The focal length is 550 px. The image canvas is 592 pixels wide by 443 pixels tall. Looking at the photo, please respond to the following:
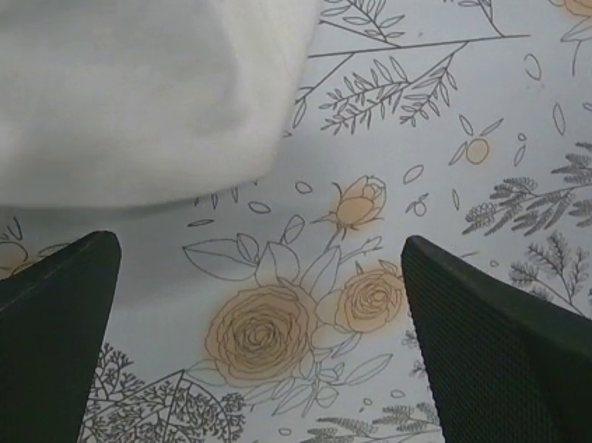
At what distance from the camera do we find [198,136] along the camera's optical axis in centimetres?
13.0

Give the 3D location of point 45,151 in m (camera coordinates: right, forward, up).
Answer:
(-0.050, 0.106, 0.014)

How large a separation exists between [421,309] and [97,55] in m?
0.10

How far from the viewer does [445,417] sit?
0.398 feet

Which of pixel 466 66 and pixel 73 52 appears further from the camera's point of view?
pixel 466 66

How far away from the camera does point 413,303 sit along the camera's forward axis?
5.73 inches

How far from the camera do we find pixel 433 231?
0.20 metres

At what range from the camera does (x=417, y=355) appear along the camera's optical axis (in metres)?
0.22

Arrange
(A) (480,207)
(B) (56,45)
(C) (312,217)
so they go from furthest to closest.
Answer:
(A) (480,207)
(C) (312,217)
(B) (56,45)

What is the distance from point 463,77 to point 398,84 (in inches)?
0.96

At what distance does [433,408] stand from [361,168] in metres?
0.12

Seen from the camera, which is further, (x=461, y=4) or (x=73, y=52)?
(x=461, y=4)

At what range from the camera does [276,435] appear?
21.2 centimetres

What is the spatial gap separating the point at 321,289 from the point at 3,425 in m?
0.12

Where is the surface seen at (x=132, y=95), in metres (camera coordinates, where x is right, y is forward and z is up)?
(-0.035, 0.113, 0.027)

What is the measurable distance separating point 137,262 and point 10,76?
0.256 ft

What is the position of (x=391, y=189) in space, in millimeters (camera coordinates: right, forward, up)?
(32, 187, 11)

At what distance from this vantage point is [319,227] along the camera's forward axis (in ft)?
0.60

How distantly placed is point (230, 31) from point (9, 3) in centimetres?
6.6

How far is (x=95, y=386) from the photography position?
176 mm

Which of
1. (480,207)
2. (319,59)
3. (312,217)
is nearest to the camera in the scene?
(319,59)

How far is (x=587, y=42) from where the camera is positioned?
19.2cm

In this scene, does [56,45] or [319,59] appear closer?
[56,45]
